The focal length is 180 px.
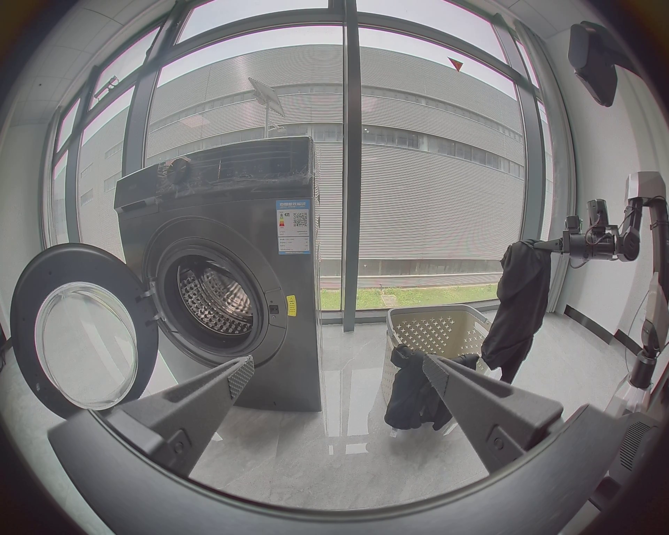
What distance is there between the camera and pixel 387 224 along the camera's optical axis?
1000 millimetres

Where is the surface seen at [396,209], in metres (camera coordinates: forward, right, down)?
(0.974, 0.353, -0.331)

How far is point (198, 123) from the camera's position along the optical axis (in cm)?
75.7

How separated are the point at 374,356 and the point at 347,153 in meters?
1.005

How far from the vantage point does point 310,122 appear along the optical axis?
0.810m

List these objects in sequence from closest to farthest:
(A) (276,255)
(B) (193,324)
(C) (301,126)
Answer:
(A) (276,255) < (B) (193,324) < (C) (301,126)

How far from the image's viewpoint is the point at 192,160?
0.293m

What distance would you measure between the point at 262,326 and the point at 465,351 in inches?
30.45

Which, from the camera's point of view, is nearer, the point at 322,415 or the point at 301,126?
the point at 322,415

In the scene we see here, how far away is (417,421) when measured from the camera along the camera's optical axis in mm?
398

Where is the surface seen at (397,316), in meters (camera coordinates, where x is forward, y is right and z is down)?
(0.634, 0.233, 0.179)

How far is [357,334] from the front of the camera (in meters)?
1.033

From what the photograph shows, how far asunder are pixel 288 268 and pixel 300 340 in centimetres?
19.5

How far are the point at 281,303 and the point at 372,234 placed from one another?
0.748 meters

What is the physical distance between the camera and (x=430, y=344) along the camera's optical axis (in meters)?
0.680

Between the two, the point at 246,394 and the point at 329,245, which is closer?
the point at 246,394

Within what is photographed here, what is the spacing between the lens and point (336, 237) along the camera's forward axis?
3.252 ft

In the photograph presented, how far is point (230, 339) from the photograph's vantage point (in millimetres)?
505

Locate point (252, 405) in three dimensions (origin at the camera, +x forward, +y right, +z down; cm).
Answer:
(53.3, -30.1, 50.9)

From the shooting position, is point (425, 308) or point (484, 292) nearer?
point (425, 308)

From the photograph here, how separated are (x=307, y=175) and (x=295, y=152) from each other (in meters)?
0.057

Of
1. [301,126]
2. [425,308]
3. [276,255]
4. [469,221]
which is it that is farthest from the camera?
[469,221]

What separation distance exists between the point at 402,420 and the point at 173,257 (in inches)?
30.72
